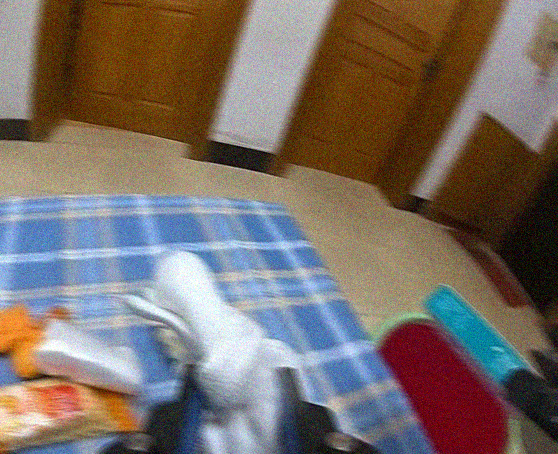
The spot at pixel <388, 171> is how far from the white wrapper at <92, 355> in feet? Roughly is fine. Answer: 8 feet.
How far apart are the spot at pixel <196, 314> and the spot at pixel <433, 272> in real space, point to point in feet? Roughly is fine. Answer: 6 feet.
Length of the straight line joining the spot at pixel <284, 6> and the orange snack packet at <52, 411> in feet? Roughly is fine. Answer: 6 feet.
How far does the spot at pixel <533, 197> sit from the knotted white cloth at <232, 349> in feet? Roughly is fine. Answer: 10 feet.
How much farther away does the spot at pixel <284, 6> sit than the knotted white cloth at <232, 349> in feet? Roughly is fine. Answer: 4 feet.
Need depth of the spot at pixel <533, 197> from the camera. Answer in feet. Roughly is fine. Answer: 7 feet.
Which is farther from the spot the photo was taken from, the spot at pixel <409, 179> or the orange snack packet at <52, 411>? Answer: The spot at pixel <409, 179>.
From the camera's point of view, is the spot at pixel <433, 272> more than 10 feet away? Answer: No.
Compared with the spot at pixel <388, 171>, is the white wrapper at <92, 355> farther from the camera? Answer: No.
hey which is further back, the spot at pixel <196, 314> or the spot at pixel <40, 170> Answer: The spot at pixel <40, 170>.
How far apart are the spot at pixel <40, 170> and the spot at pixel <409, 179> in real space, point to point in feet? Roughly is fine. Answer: 7 feet.
